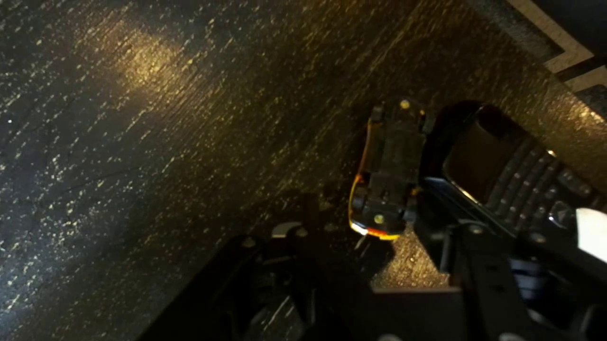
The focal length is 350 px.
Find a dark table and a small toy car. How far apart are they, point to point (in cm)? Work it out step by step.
Dark table: pixel (189, 142), depth: about 16.9 cm
Small toy car: pixel (391, 166), depth: about 17.0 cm
Difference in the image plane: about 9.9 cm
Depth difference = 17.0 - 16.9 = 0.1 cm
Total distance = sqrt(difference in the image plane^2 + depth difference^2) = sqrt(9.9^2 + 0.1^2) = 9.9 cm
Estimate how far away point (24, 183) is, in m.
0.154
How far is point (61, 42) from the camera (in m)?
0.163
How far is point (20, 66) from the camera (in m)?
0.159
